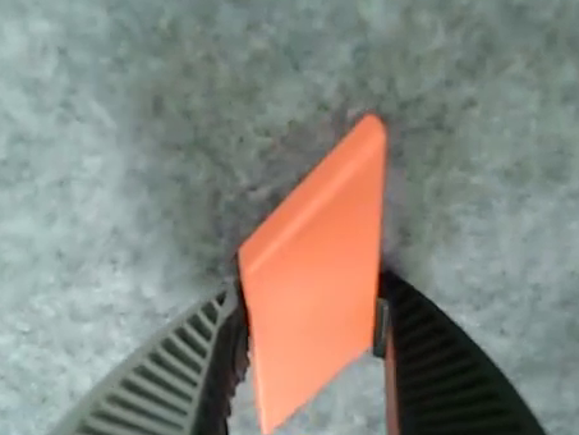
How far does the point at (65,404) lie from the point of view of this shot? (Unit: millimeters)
128 millimetres

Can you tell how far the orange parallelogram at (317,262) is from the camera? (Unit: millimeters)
104 millimetres

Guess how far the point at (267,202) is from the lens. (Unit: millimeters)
103 millimetres

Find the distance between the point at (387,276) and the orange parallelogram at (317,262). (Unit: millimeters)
18 millimetres

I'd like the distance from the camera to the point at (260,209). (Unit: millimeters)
103 millimetres

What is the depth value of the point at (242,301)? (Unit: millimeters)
111 millimetres

